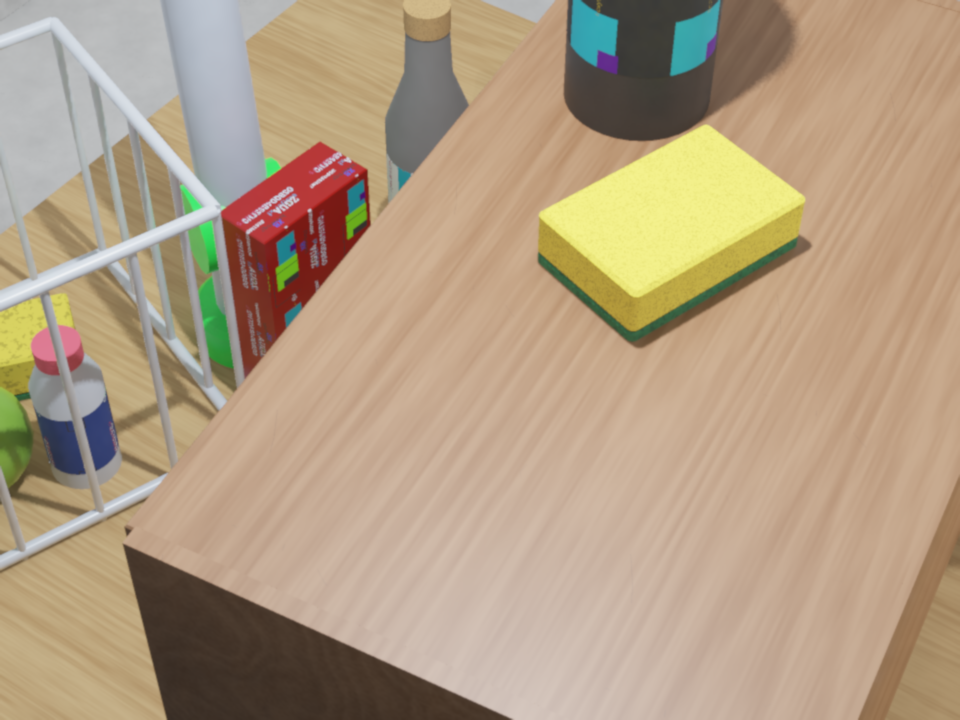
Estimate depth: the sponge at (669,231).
Close to 0.770 m.
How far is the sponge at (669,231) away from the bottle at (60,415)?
The distance is about 0.453 m.
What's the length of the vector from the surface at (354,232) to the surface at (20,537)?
Just about 0.279 m.
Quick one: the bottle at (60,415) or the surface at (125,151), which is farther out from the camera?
The surface at (125,151) is farther.
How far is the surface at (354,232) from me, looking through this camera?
The depth is 1.080 m.
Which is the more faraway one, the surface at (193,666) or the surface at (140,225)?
the surface at (140,225)
